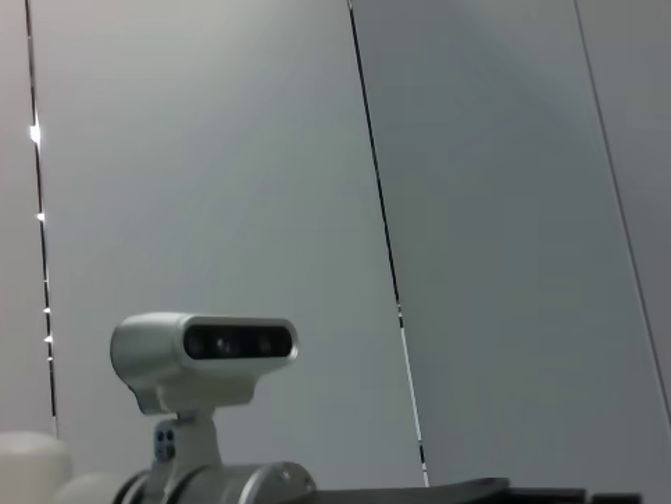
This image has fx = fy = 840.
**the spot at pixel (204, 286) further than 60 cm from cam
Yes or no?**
Yes.

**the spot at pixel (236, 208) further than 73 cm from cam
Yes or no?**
Yes.

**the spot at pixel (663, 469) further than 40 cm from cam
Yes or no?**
Yes.

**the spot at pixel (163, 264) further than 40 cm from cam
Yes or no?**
Yes.

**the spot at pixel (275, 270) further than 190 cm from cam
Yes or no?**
No.

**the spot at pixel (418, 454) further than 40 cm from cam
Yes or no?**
Yes.

